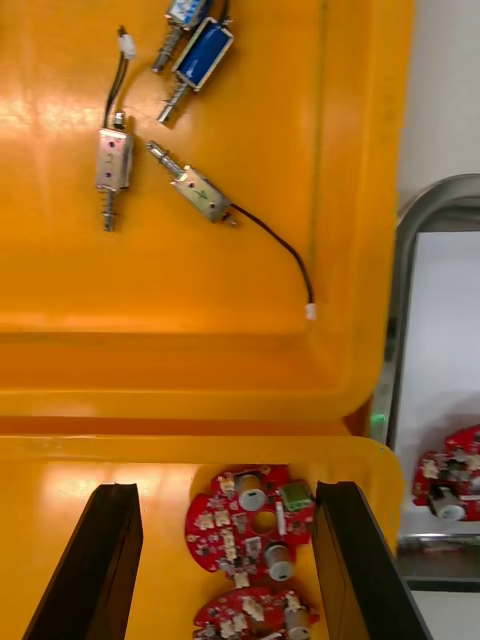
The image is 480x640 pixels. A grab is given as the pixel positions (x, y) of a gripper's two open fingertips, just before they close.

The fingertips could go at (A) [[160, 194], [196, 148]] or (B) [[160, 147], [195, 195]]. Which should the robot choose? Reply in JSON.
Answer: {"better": "A", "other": "too_narrow"}

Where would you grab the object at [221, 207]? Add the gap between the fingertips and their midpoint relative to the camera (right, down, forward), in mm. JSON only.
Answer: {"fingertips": [[186, 226], [227, 167]], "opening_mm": 39, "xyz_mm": [-13, -61, 214]}

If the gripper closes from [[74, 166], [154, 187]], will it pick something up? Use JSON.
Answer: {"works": true}

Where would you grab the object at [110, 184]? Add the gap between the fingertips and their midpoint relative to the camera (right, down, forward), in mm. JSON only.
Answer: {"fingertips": [[80, 174], [146, 191]], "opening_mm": 37, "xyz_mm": [-64, -69, 213]}

